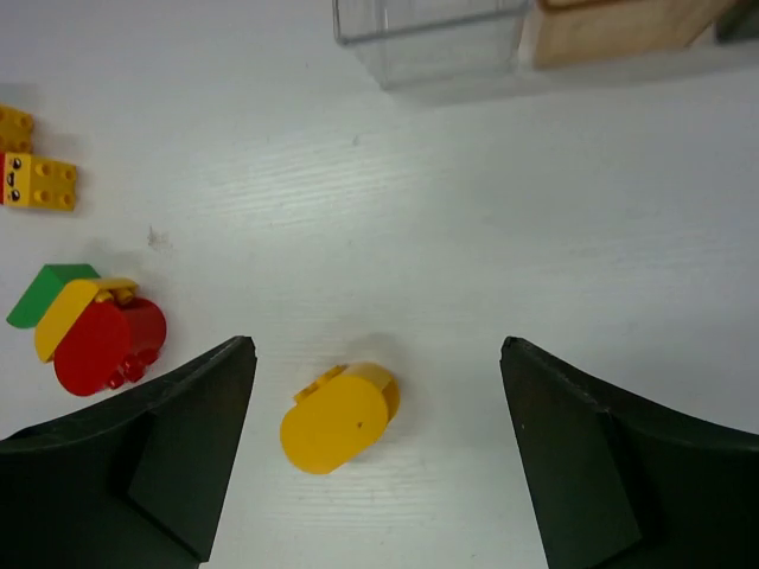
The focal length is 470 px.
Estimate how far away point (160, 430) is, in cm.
8.8
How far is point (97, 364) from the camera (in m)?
0.27
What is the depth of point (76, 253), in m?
0.30
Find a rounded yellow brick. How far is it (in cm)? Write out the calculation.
Pixel: (339, 421)
Endpoints: (284, 454), (394, 375)
Span in pixels = √((394 - 284)² + (454 - 375)²) = 135 px
True span ≈ 7.0 cm
Depth = focal length × true span / span in pixels = 470 × 7.0 / 135 = 24.4 cm
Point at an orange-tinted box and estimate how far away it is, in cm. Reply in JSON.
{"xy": [617, 30], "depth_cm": 19.4}
